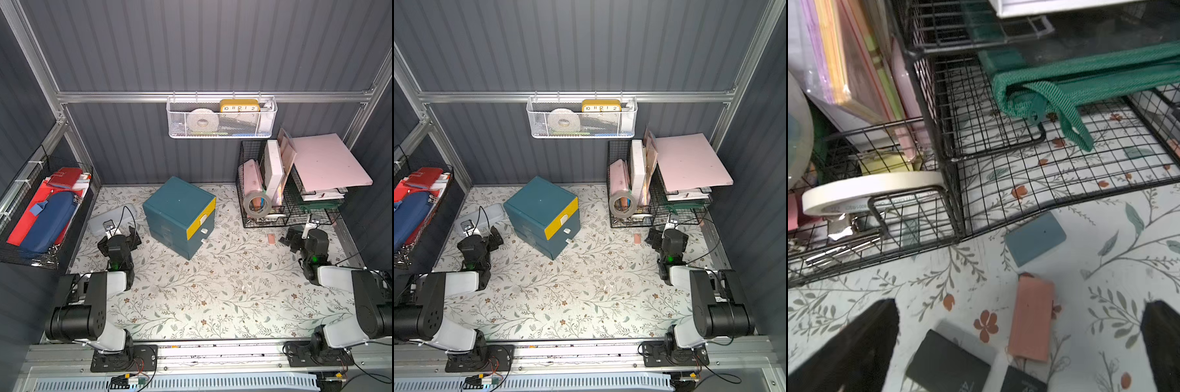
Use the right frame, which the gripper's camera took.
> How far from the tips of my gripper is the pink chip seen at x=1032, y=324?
~82 mm
